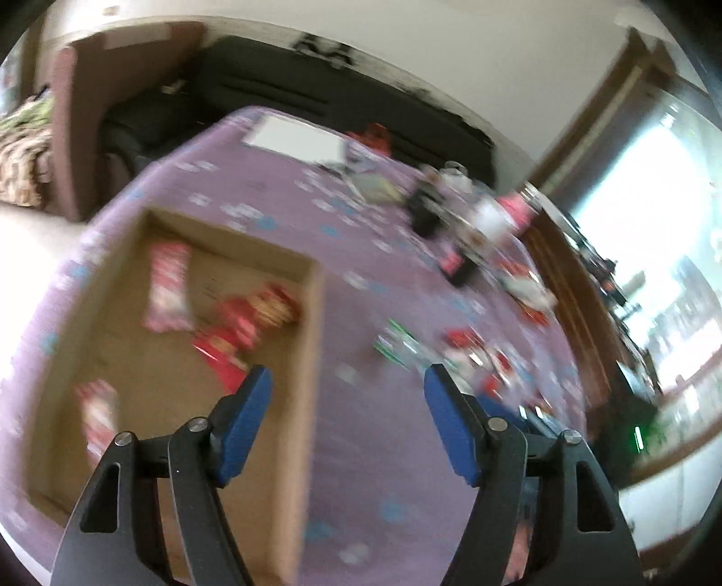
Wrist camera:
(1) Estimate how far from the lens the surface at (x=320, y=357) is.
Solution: 0.260 metres
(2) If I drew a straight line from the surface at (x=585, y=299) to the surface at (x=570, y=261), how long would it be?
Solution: 0.214 metres
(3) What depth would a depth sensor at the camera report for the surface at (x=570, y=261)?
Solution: 0.970 metres
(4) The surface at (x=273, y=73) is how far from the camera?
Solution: 1.025 metres
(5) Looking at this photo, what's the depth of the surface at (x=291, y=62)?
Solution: 1.015 metres
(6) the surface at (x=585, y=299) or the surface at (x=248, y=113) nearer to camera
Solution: The surface at (x=248, y=113)
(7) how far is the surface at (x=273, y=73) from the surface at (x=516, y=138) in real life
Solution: 1.524 metres
